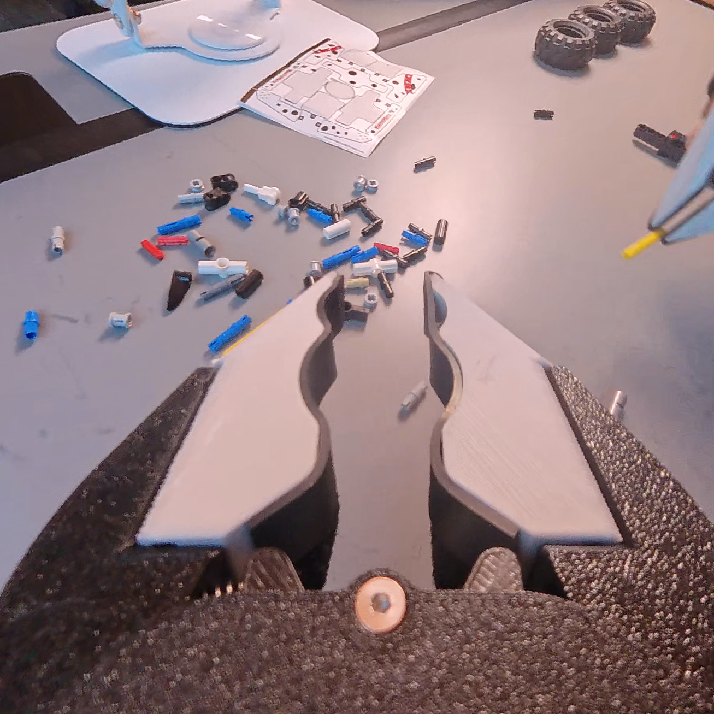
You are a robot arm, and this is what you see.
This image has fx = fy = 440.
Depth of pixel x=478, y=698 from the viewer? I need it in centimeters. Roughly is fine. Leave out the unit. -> 5
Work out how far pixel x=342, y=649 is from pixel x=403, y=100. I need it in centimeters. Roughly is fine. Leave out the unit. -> 37
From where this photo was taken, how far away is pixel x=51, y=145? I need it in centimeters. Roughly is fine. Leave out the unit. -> 29
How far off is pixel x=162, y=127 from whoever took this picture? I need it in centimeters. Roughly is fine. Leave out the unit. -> 31
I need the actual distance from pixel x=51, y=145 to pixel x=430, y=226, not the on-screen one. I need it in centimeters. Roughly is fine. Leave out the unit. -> 25
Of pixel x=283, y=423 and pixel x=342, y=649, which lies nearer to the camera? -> pixel x=342, y=649
